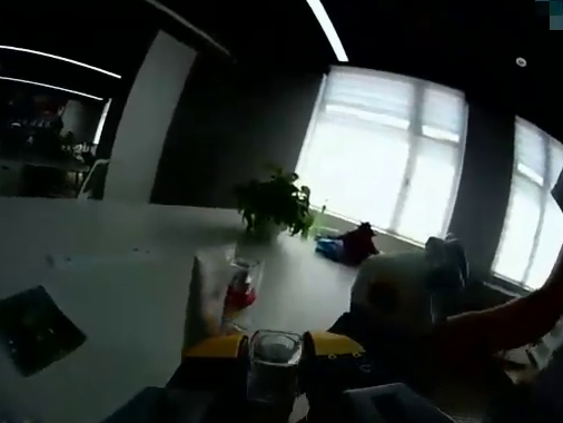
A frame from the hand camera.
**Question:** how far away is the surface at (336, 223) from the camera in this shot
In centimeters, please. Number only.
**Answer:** 249.0

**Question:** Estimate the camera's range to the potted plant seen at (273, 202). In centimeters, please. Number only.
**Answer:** 104.0

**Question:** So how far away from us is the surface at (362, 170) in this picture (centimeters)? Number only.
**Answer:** 246.0

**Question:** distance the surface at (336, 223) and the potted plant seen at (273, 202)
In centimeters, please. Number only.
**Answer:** 158.9

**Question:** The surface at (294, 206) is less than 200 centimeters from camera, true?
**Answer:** yes

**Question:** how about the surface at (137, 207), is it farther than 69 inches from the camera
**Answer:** no

